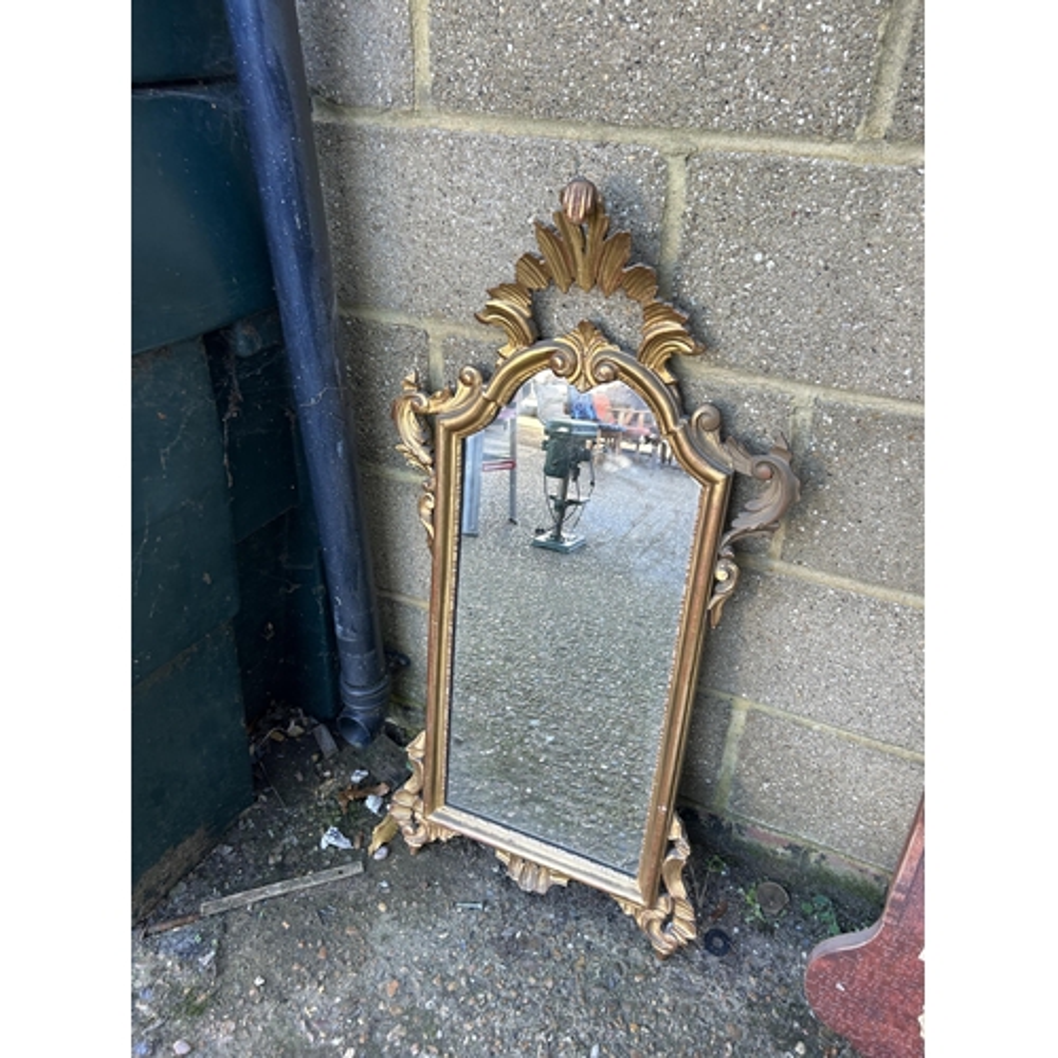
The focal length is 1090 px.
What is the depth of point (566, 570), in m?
1.293
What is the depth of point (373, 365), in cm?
139.2
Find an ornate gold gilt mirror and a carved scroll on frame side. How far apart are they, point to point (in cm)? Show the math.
Ornate gold gilt mirror: pixel (574, 585), depth: about 129.7 cm
Carved scroll on frame side: pixel (752, 513), depth: about 118.2 cm
Difference across the image: about 20.6 cm
Depth difference = 129.7 - 118.2 = 11.5 cm
Distance = sqrt(difference across the image^2 + depth difference^2) = sqrt(20.6^2 + 11.5^2) = 23.6 cm
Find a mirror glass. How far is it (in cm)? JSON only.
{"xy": [568, 616], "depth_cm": 132.4}
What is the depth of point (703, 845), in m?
1.514
